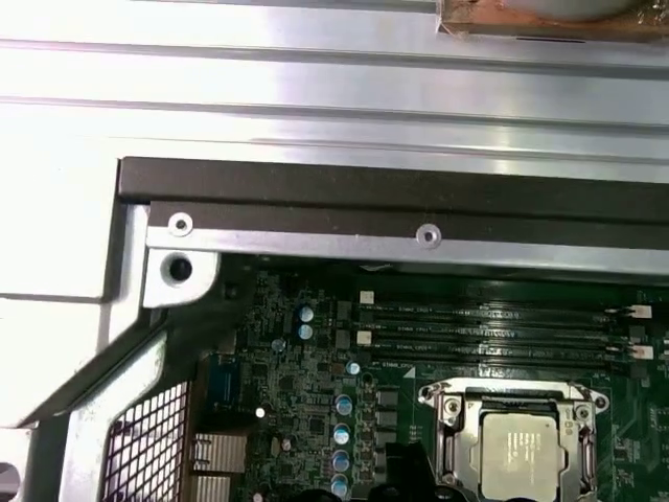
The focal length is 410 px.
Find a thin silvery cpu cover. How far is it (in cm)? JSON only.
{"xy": [512, 395], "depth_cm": 21.8}
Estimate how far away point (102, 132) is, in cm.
26.2
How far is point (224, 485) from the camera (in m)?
0.190
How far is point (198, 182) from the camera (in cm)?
8.3
